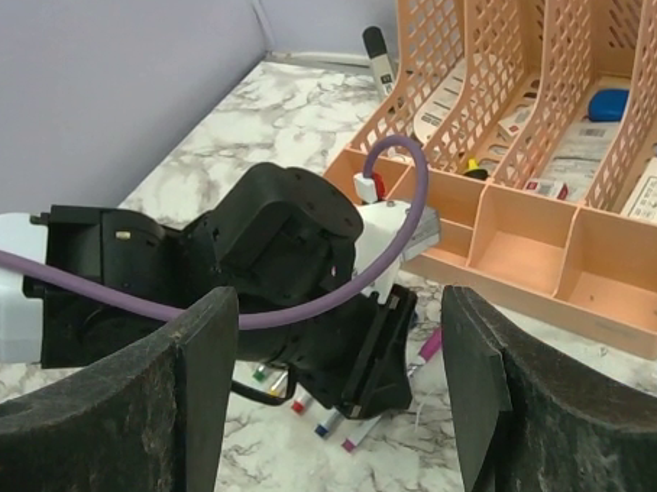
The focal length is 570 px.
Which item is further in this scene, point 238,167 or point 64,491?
point 238,167

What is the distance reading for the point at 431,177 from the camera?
0.53 metres

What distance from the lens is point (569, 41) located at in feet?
1.78

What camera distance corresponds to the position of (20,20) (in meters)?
0.68

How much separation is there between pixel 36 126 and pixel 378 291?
555mm

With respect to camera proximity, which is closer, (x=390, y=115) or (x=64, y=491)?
(x=64, y=491)

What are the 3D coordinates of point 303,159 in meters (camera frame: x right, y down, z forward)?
(-0.032, -0.111, 0.733)

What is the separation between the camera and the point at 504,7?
1.925 ft

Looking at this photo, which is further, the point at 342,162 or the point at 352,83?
the point at 352,83

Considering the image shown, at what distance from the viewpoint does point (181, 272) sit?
0.33 meters

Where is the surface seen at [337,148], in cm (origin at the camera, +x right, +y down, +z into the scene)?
(1.2, -12.4, 72.2)

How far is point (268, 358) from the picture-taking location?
0.36 m

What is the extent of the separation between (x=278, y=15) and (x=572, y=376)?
90.2 cm

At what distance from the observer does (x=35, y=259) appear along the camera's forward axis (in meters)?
0.28

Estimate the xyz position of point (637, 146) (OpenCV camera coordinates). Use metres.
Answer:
(0.306, -0.098, 0.541)

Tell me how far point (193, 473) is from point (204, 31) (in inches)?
33.70

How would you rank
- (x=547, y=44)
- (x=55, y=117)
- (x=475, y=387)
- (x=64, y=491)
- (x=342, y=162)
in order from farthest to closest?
(x=55, y=117)
(x=342, y=162)
(x=547, y=44)
(x=475, y=387)
(x=64, y=491)

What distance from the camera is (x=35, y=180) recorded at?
747mm

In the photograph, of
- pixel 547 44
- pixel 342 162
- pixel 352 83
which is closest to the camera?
pixel 547 44

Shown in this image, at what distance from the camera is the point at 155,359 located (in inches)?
3.79

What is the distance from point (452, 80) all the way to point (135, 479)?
2.171ft

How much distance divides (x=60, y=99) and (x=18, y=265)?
0.55 metres

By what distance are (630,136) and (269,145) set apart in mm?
452
